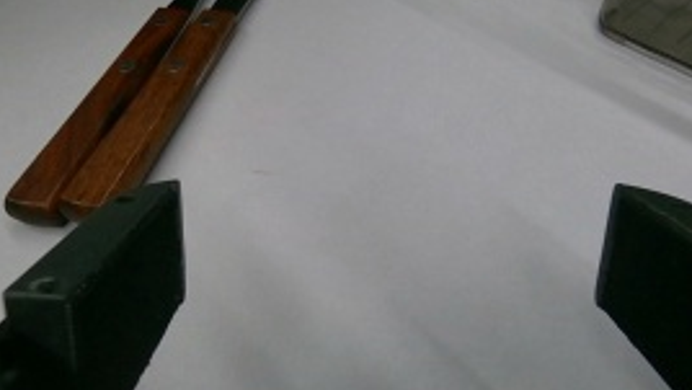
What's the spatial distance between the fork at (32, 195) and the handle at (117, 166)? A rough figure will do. 2 cm.
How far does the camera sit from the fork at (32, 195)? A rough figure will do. 15 cm.
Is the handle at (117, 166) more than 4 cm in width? No.
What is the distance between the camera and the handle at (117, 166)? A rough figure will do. 16 cm.
